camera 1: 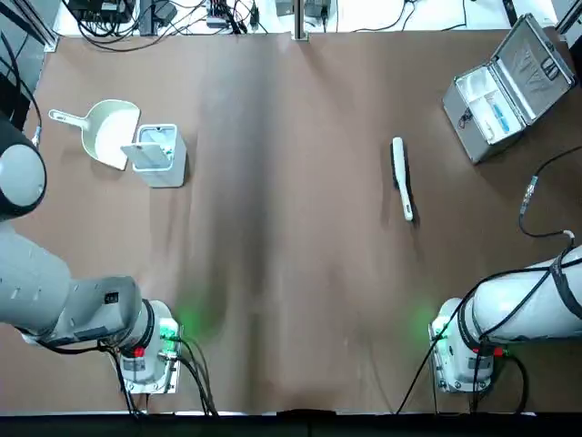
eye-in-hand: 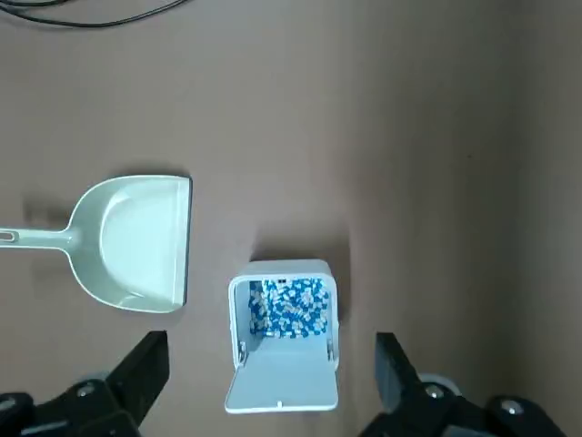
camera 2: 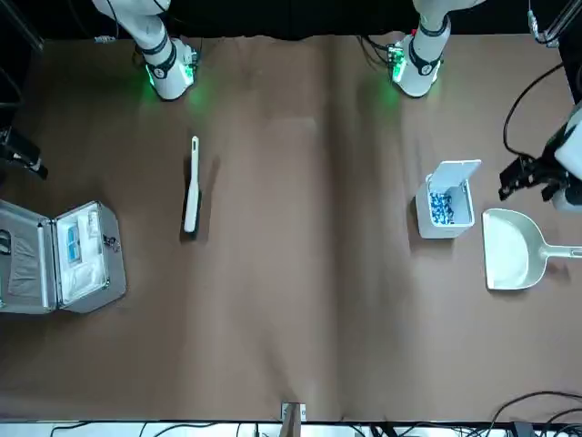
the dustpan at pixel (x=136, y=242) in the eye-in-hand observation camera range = 60.8 cm
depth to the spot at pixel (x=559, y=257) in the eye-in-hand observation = 57.9 cm
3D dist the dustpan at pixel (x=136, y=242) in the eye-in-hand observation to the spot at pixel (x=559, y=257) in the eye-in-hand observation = 71.3 cm
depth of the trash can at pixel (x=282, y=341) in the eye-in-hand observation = 58.7 cm
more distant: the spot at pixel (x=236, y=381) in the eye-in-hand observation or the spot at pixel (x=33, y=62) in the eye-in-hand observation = the spot at pixel (x=33, y=62) in the eye-in-hand observation
